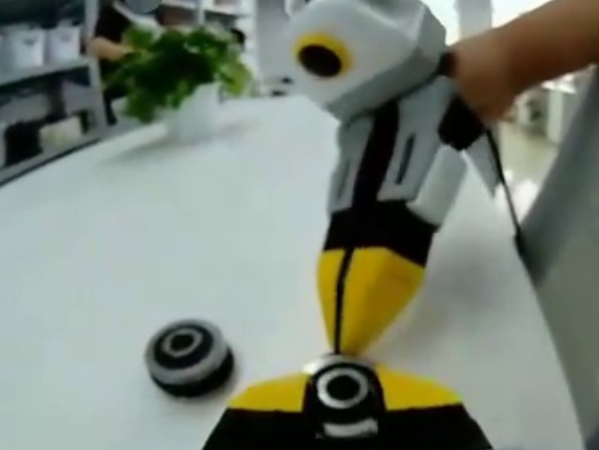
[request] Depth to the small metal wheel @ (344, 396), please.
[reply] Its depth is about 12.1 centimeters.
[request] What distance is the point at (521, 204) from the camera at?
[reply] Looks like 200.9 centimeters.
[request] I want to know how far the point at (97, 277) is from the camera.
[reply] 24.9 centimeters, roughly.
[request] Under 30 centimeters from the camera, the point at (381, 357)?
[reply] Yes
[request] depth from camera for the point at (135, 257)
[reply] 27.2 centimeters.
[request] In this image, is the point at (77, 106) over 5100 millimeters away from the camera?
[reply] No
